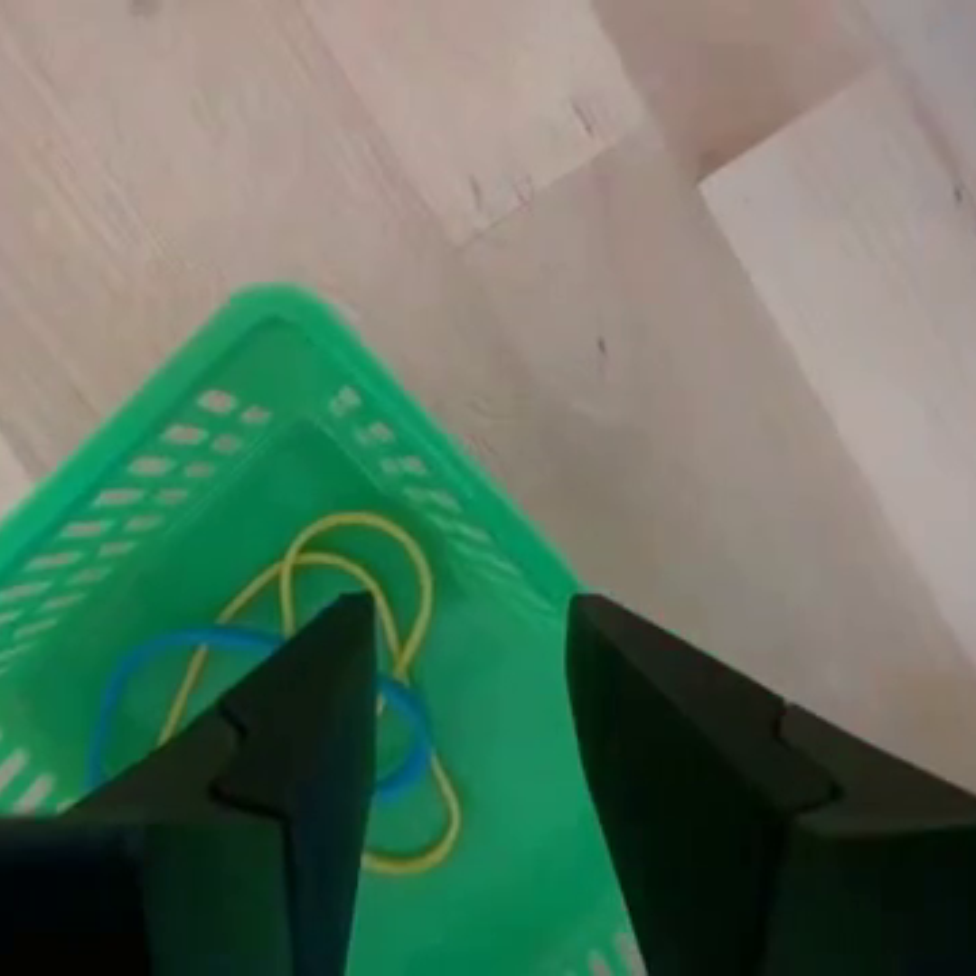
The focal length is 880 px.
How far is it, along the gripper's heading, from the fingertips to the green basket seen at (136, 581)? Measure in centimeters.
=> 5.6 centimeters forward.
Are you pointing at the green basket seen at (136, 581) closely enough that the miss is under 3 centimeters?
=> No
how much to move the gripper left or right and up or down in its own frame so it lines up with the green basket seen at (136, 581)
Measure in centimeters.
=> 6.1 centimeters left, then 2.1 centimeters down.
